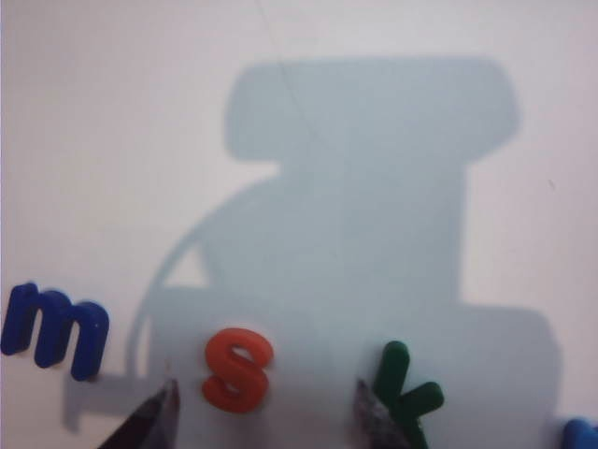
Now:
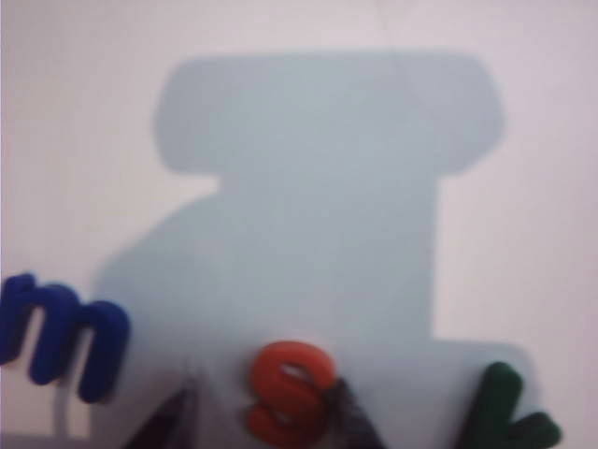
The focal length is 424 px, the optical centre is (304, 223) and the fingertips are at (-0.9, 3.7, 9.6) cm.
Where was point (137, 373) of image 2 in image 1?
[116, 358]
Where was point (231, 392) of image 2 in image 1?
[190, 367]
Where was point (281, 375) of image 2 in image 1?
[229, 355]
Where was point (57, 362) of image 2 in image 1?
[57, 351]
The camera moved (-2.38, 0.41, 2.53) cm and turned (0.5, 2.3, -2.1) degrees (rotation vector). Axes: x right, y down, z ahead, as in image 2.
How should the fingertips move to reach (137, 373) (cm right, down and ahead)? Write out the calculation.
In image 1: (116, 358)
Lens distortion: small
Without the rotation = (116, 358) rotated by (-0.5, -2.3, 2.1) degrees = (90, 357)
Parallax in x = 90 - 137 = -47 px
Pixels from centre = 90 - 304 = -214 px
Depth = (focal length * move right - pixels from centre * move ahead) / parallax = (424 * (-2.38) - (-214) * 2.53) / (-47) = (-1009.12 - (-541.42)) / (-47) = -467.7 / (-47) = 10.0 cm
Right of the camera = (x - centre x) * depth / focal length = (137 - 304) * 10.0 / 424 = -3.9 cm
Down from the camera = (y - centre y) * depth / focal length = (373 - 223) * 10.0 / 424 = 3.5 cm
Offset = (right, down, depth) - fingertips = (-3.9, 3.5, 10.0) - (-0.9, 3.7, 9.6) = (-3.0, -0.2, 0.4) cm
Would the fingertips close on that exact spot? maybe
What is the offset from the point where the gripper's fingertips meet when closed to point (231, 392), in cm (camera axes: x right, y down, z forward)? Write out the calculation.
In image 1: (190, 367)
Lens distortion: small
Without the rotation = (190, 367) rotated by (-0.5, -2.3, 2.1) degrees = (166, 368)
Parallax in x = 166 - 231 = -65 px
Pixels from centre = 166 - 304 = -138 px
Depth = (focal length * move right - pixels from centre * move ahead) / parallax = (424 * (-2.38) - (-138) * 2.53) / (-65) = (-1009.12 - (-349.14)) / (-65) = -659.98 / (-65) = 10.2 cm
Right of the camera = (x - centre x) * depth / focal length = (231 - 304) * 10.2 / 424 = -1.8 cm
Down from the camera = (y - centre y) * depth / focal length = (392 - 223) * 10.2 / 424 = 4.1 cm
Offset = (right, down, depth) - fingertips = (-1.8, 4.1, 10.2) - (-0.9, 3.7, 9.6) = (-0.9, 0.4, 0.6) cm
Would the fingertips close on that exact spot? yes
